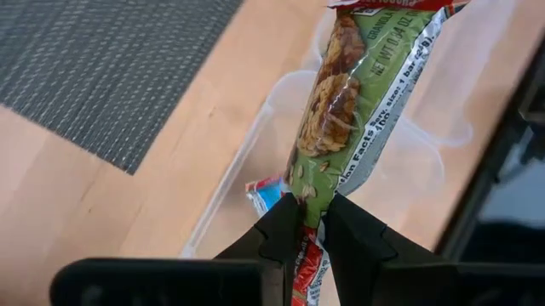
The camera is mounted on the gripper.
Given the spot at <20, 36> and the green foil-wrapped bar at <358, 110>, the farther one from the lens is the spot at <20, 36>.
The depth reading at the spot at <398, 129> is 285 mm.
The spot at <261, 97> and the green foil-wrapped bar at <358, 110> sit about 183 mm from each other.
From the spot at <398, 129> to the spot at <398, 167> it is 40 mm.
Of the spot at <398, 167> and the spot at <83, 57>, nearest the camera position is the spot at <83, 57>.
